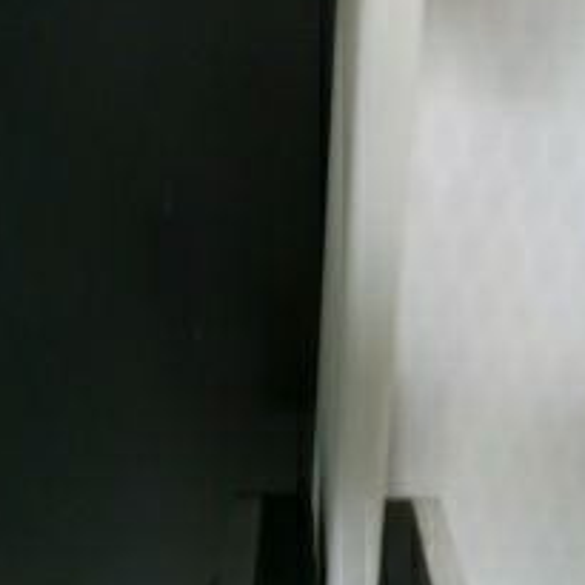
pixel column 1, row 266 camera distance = 0.09 m
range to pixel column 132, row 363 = 0.10 m
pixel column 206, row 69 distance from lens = 0.08 m
